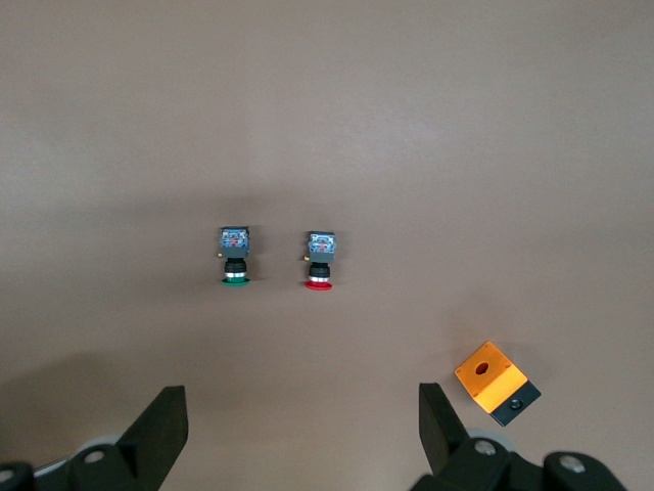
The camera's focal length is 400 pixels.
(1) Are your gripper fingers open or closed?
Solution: They are open.
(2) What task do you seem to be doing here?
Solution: It isn't certain, but I may be about to pick up or sort the small parts lying on the plain surface.
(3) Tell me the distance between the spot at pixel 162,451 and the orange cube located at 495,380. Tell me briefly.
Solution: Somewhere around 49.7 cm.
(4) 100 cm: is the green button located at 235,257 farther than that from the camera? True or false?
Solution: false
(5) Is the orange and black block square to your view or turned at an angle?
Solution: It is turned at an angle.
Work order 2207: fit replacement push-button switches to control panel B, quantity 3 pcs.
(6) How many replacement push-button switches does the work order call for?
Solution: The work order calls for 3 pcs.
